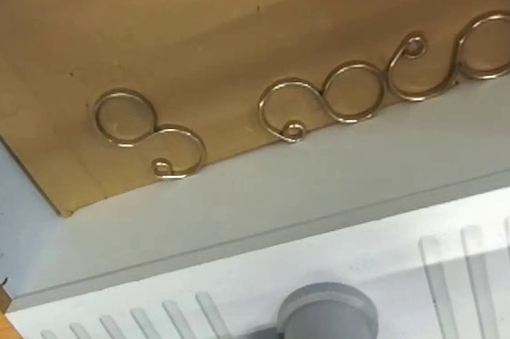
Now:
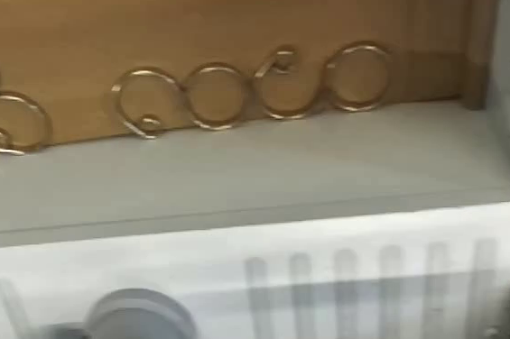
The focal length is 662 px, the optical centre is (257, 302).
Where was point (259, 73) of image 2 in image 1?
[392, 62]
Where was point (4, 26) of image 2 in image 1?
[157, 69]
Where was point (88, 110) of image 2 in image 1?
[238, 127]
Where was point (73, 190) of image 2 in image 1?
[242, 203]
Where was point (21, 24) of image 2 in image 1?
[172, 64]
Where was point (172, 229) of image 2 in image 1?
[346, 224]
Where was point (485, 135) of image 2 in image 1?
out of view
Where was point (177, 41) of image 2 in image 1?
[312, 49]
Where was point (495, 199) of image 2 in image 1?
out of view
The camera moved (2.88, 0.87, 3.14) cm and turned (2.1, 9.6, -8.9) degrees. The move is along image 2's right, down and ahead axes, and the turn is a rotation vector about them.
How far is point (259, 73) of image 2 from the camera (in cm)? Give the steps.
Match in image 1: (392, 62)
Lens distortion: small
Corrected for the turn = (392, 62) rotated by (-2.1, -9.6, 8.9) degrees = (311, 109)
Parallax in x = 311 - 259 = 52 px
Pixels from centre = 311 - 257 = 54 px
Depth = (focal length * move right - pixels from centre * move ahead) / parallax = (662 * 2.88 - 54 * 3.14) / 52 = (1906.56 - 169.56) / 52 = 1737 / 52 = 33.4 cm
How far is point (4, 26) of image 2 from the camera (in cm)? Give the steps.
Match in image 1: (157, 69)
Lens distortion: small
Corrected for the turn = (157, 69) rotated by (-2.1, -9.6, 8.9) degrees = (79, 67)
Parallax in x = 79 - 4 = 75 px
Pixels from centre = 79 - 257 = -178 px
Depth = (focal length * move right - pixels from centre * move ahead) / parallax = (662 * 2.88 - (-178) * 3.14) / 75 = (1906.56 - (-558.92)) / 75 = 2465.48 / 75 = 32.9 cm
